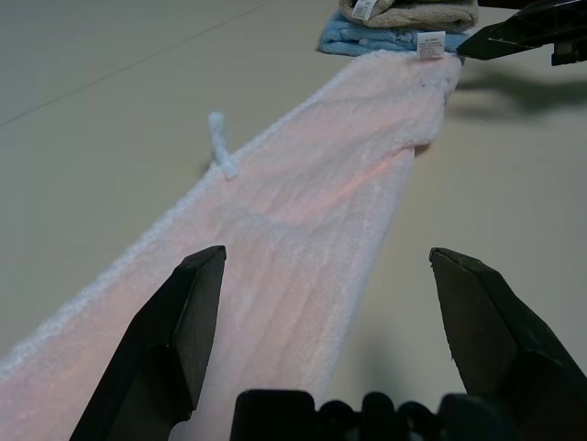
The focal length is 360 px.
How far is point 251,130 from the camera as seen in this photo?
0.316 meters

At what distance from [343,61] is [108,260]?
1.155 ft

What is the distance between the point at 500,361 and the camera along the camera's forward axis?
0.077m

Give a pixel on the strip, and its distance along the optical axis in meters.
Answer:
(312,211), 0.229 meters

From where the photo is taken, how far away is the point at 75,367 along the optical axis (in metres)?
0.159

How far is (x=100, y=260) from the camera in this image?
210 millimetres

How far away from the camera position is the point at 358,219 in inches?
8.73

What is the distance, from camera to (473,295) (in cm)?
9.1

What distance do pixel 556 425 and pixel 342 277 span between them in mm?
121

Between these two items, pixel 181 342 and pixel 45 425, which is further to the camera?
pixel 45 425

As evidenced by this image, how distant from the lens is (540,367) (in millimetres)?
69

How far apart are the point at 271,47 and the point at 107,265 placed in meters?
0.378

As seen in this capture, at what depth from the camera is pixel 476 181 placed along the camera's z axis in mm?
251

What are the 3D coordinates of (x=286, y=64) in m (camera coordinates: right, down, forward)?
(-0.008, -0.188, 0.427)

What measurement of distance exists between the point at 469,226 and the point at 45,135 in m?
0.351

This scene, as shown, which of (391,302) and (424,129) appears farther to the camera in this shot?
(424,129)

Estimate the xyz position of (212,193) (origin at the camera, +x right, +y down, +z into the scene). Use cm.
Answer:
(-5.3, -2.0, 23.8)

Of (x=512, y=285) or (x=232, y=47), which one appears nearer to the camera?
(x=512, y=285)
